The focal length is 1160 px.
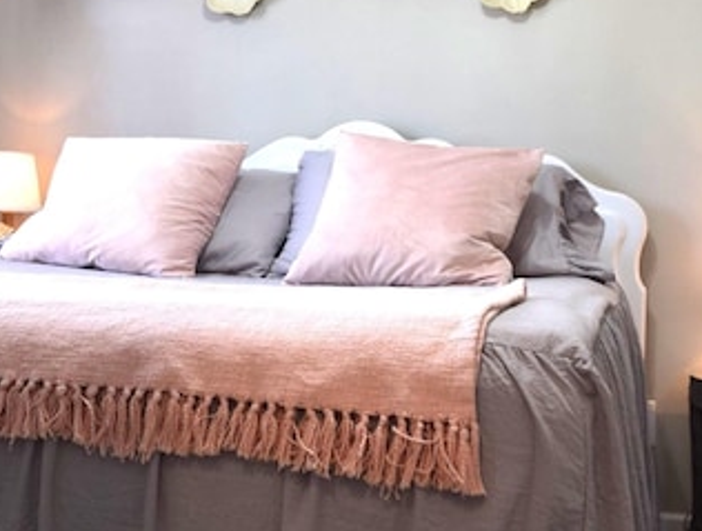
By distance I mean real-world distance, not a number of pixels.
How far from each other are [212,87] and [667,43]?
4.73 feet

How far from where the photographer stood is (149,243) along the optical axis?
2.91 metres

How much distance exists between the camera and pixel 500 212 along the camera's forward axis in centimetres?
287

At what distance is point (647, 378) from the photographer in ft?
11.6

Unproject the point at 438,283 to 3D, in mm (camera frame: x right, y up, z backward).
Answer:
(204, -40, -2731)

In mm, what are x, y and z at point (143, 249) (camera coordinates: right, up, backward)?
(-521, 39, -2904)

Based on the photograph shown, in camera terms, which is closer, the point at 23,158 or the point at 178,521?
the point at 178,521

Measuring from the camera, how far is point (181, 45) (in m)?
3.82

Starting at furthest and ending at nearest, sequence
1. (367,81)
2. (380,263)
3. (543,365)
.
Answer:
(367,81)
(380,263)
(543,365)

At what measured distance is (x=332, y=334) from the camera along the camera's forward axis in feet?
5.67

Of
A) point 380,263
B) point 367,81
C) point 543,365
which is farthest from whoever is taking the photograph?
point 367,81

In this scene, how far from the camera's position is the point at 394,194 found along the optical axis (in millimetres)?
2888

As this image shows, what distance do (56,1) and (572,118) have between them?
5.84 feet

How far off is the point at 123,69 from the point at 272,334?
92.6 inches

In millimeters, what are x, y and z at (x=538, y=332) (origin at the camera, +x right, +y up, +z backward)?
(280, -99, -1766)

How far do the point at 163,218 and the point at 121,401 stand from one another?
50.6 inches

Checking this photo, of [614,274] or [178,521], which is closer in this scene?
[178,521]

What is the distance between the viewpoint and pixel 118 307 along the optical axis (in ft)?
6.14

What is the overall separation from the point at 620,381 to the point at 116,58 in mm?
2277

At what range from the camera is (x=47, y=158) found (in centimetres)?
395

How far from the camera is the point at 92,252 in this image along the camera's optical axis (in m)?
2.96

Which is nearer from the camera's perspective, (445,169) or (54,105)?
(445,169)

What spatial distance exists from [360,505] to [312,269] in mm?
1217
